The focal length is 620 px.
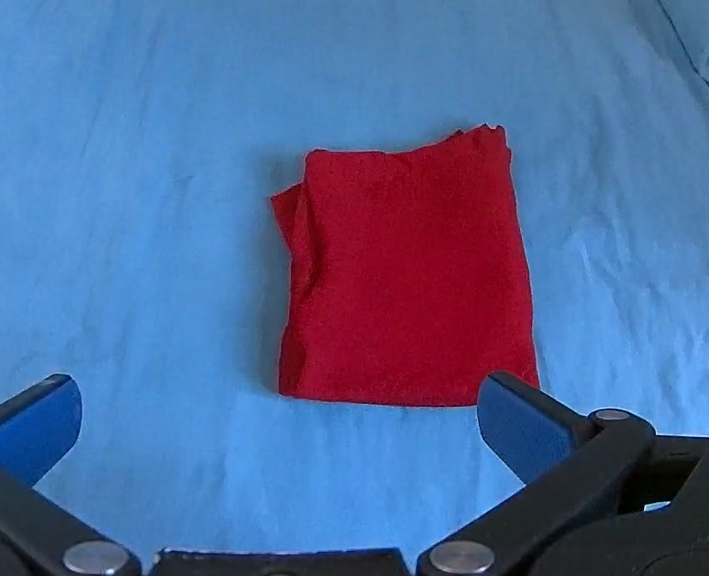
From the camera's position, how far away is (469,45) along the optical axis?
741mm

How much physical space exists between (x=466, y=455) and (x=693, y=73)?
0.647 meters

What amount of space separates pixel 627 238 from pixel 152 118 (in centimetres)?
53.1

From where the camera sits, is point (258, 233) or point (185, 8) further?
point (185, 8)

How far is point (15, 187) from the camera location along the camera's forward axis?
57.6 cm

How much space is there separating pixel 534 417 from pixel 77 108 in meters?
0.666

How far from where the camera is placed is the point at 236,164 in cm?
61.8

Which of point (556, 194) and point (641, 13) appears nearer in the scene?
point (556, 194)

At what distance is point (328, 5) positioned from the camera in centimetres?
75.3

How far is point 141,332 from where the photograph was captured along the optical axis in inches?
20.15

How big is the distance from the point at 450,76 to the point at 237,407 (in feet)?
1.526

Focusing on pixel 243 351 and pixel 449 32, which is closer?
pixel 243 351

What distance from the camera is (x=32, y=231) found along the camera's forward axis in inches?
21.85

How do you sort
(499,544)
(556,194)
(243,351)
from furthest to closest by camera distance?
(556,194) > (243,351) > (499,544)

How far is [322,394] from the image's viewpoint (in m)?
0.482

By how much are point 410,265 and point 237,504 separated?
24.8cm

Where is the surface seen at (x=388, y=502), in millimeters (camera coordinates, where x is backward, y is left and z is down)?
(-458, -29, 165)

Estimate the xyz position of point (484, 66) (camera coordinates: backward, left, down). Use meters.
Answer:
(-0.724, -0.167, -0.270)

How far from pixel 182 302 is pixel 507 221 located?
0.304 meters

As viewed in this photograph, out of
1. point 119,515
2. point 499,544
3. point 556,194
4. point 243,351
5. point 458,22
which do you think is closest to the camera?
point 499,544

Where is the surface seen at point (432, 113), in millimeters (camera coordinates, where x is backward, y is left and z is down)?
(-677, -91, -195)

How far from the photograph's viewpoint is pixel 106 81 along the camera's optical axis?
2.153 feet

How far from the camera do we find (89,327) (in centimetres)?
50.8
